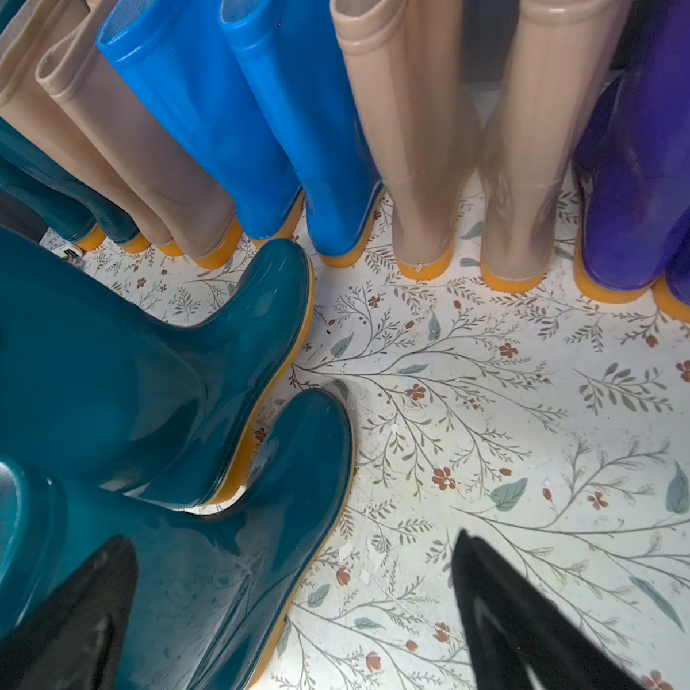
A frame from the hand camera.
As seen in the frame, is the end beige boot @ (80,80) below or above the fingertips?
In the frame, the end beige boot @ (80,80) is above the fingertips.
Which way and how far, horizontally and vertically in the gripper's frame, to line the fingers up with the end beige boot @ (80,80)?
Aligning the claw with the end beige boot @ (80,80) in the gripper frame takes 17.3 centimeters left and 12.1 centimeters up.
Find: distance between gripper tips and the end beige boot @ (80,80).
Measured from the fingertips, the end beige boot @ (80,80) is 35.9 centimeters away.
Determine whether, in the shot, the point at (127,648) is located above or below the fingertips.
In the shot, the point at (127,648) is below the fingertips.
